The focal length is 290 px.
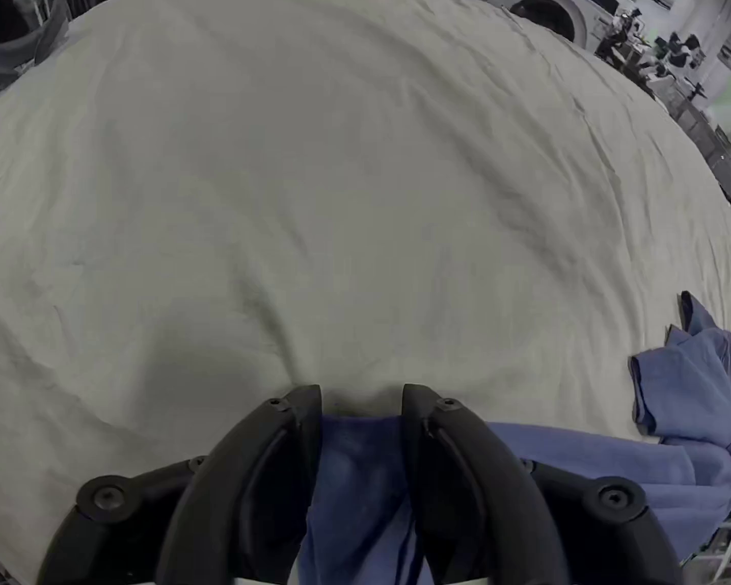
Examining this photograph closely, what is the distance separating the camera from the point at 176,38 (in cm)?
16.2

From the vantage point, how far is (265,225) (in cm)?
12.9

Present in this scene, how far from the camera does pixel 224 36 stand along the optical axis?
16.9 centimetres

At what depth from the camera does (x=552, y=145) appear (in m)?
0.188

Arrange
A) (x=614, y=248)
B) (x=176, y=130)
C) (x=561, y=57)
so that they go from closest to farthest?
(x=176, y=130)
(x=614, y=248)
(x=561, y=57)

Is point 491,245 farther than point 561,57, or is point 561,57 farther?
point 561,57

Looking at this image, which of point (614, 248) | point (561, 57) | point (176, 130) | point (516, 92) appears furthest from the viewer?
point (561, 57)

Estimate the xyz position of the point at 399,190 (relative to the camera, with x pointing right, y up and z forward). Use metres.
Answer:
(0.017, 0.051, 0.139)

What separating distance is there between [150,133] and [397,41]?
0.234m

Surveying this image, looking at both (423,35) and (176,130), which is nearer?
(176,130)

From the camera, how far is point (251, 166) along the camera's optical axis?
0.128m

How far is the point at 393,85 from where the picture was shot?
0.565ft

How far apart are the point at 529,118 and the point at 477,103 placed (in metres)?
0.055

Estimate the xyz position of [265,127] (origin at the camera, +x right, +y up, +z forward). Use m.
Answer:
(-0.056, 0.091, 0.138)

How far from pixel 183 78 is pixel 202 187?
0.116 meters

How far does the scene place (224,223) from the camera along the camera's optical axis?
12.5 centimetres

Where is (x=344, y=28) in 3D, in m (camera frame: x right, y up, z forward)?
(-0.019, 0.253, 0.200)

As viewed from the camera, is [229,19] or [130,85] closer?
[130,85]

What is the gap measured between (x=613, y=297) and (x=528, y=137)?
0.136 m

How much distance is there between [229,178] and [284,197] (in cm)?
3.1

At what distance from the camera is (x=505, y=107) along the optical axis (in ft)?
0.633

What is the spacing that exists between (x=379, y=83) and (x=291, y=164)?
0.342 feet

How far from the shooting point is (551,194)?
0.164m
